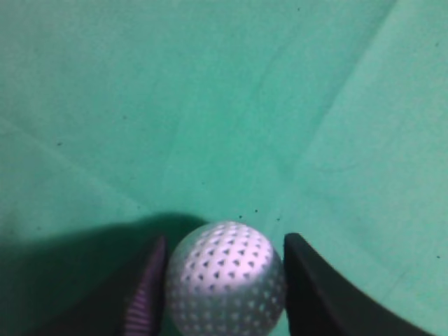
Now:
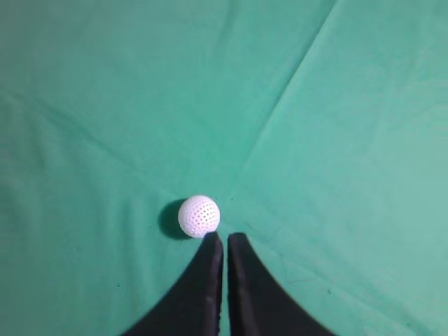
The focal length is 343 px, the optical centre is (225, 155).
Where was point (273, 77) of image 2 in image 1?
out of view
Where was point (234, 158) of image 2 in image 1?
[287, 111]
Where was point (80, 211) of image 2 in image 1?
out of view
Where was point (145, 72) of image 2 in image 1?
out of view
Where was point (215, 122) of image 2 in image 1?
[244, 13]
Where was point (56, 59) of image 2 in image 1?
out of view
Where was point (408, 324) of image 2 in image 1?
out of view
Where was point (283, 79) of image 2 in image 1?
out of view
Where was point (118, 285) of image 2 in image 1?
out of view
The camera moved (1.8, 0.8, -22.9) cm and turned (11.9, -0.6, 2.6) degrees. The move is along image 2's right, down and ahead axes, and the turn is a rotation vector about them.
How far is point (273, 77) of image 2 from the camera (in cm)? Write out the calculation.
Match in image 1: out of view, so can't triangulate
Depth by eye ~ 39.6 cm
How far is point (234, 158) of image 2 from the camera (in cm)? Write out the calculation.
Match in image 1: (287, 111)
Lens distortion: small
Corrected for the turn = (287, 111) rotated by (-11.9, 0.6, -2.6) degrees = (290, 180)
Shift in x = 290 - 234 = 56 px
Pixels from centre = 290 - 225 = 65 px
Depth = (focal length * move right - pixels from centre * move ahead) / shift = (343 * 1.8 - 65 * (-22.9)) / 56 = (617.4 - (-1488.5)) / 56 = 2105.9 / 56 = 37.6 cm
